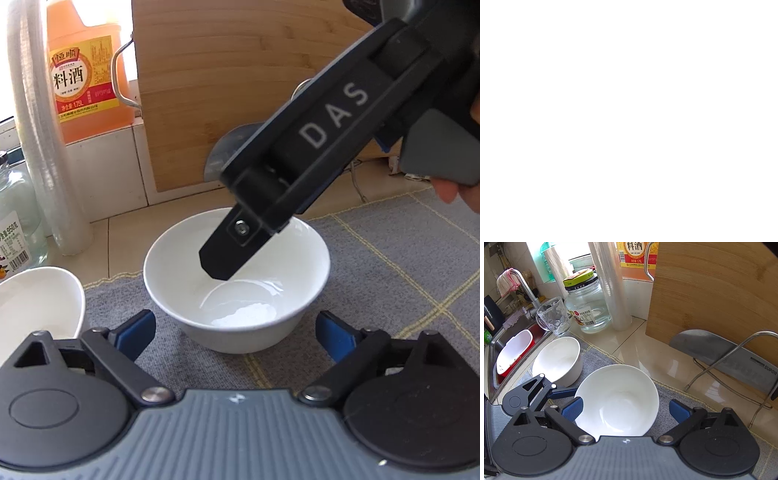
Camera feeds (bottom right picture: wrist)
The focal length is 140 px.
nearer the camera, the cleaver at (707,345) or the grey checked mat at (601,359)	the cleaver
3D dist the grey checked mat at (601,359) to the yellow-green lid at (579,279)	181 millimetres
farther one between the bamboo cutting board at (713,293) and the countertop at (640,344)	the countertop
